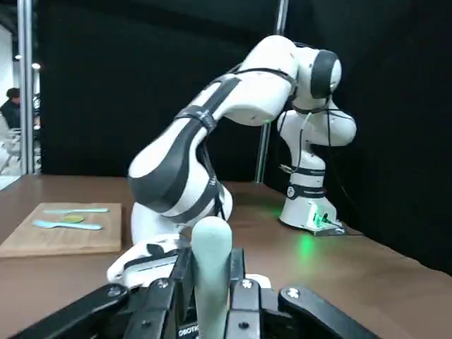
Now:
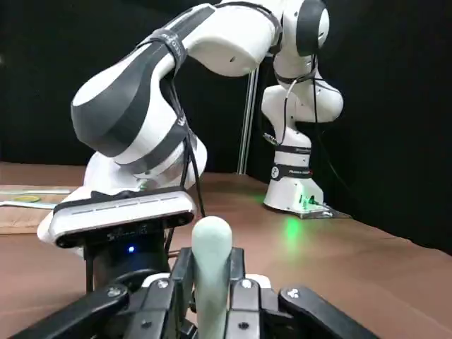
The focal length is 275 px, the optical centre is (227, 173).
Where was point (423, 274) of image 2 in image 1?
[423, 299]
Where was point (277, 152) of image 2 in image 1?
[292, 174]
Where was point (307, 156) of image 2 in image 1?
[321, 177]
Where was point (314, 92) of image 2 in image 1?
[328, 121]
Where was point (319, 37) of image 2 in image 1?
[331, 85]
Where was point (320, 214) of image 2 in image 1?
[333, 231]
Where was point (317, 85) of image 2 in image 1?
[331, 115]
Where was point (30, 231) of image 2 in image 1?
[82, 252]
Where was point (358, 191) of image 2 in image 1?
[369, 210]
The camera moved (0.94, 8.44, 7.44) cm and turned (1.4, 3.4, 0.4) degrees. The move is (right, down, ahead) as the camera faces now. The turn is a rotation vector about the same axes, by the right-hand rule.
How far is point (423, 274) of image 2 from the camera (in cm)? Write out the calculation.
Match in image 1: (423, 299)
Lens distortion: small
With the camera's turn undone = (423, 299) rotated by (-1.4, -3.4, -0.4) degrees = (402, 301)
Parallax in y = 301 - 274 = 27 px
Pixels from centre = 301 - 173 = 128 px
Depth = (focal length · move down - pixels from centre · move ahead) / parallax = (275 · 8.44 - 128 · 7.44) / 27 = (2321 - 952.32) / 27 = 1368.68 / 27 = 50.7 cm
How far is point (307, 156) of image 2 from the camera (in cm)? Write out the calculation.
Match in image 1: (321, 177)
Lens distortion: small
With the camera's turn undone = (321, 177) rotated by (-1.4, -3.4, -0.4) degrees = (303, 183)
Parallax in y = 183 - 156 = 27 px
Pixels from centre = 183 - 173 = 10 px
Depth = (focal length · move down - pixels from centre · move ahead) / parallax = (275 · 8.44 - 10 · 7.44) / 27 = (2321 - 74.4) / 27 = 2246.6 / 27 = 83.2 cm
